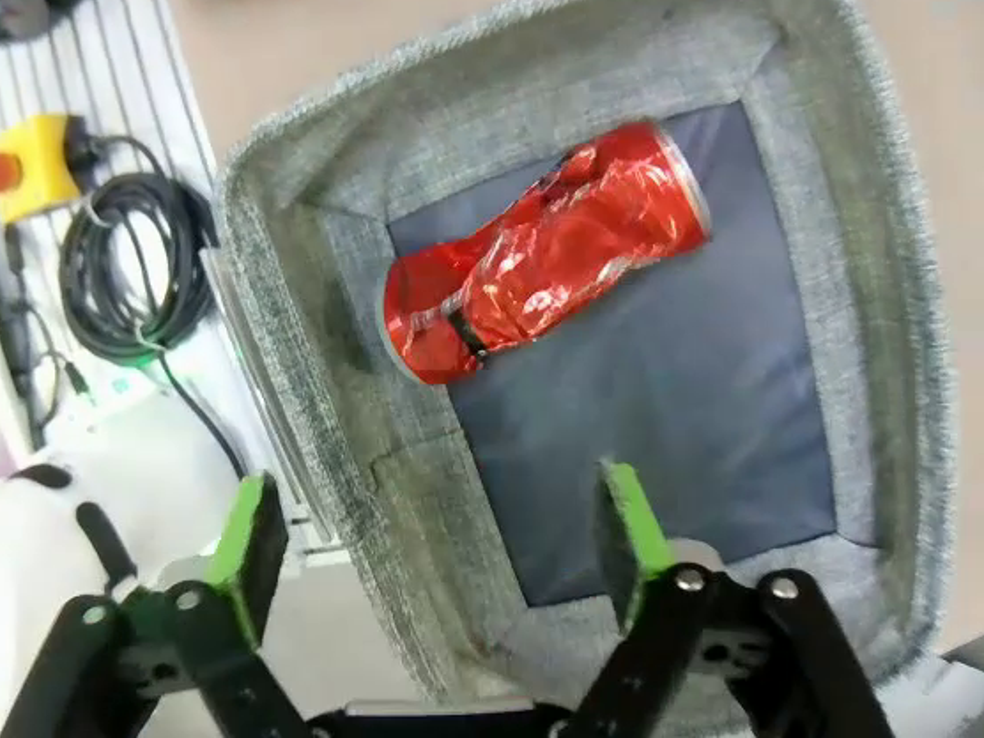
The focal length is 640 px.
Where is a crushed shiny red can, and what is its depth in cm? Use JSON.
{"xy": [540, 255], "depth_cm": 23.2}
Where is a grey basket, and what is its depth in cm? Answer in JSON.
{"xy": [861, 207], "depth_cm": 19.9}
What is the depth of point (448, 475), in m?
0.29
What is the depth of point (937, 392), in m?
0.16
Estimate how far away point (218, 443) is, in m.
0.49
